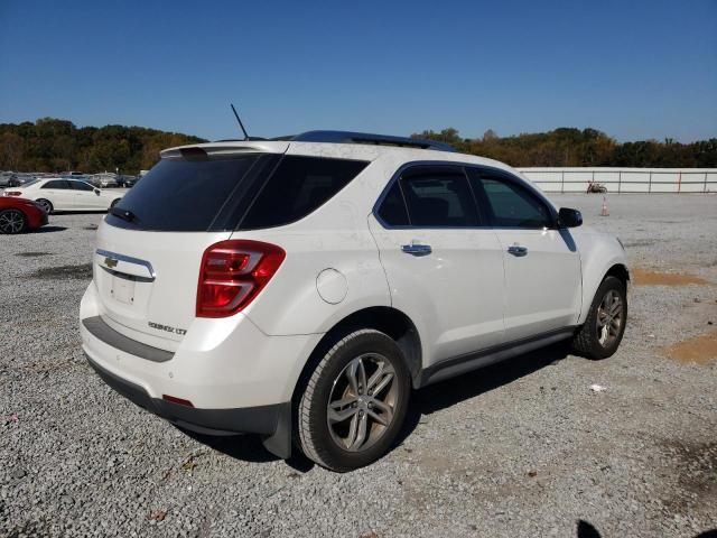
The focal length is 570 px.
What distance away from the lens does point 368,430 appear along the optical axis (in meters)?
3.23

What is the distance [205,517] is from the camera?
274cm

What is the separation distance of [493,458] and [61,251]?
10.9m

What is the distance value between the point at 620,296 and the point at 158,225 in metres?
4.10

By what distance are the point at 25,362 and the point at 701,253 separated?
1214 cm

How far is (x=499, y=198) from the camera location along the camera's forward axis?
4.13m

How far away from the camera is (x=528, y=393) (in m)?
4.30

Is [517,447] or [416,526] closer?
[416,526]

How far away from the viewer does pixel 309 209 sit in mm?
2953

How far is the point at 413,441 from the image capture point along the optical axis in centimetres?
353

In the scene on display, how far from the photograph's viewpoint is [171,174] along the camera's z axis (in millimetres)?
3271

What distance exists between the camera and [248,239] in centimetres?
267

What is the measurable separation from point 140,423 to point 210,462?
73cm

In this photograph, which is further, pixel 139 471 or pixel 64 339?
pixel 64 339

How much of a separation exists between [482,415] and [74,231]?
48.5 feet

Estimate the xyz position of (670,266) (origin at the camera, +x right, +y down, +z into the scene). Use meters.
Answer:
(5.61, -0.05, 10.23)

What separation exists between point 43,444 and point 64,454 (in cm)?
22

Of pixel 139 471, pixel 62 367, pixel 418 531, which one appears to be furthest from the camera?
pixel 62 367

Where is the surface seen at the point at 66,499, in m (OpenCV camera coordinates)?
(-1.46, 1.15, 2.85)

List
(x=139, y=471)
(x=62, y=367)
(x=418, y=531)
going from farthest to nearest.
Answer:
(x=62, y=367) > (x=139, y=471) > (x=418, y=531)

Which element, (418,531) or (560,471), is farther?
(560,471)

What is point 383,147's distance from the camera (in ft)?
11.3

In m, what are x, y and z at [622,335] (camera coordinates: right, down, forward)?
(2.46, 0.62, 5.30)
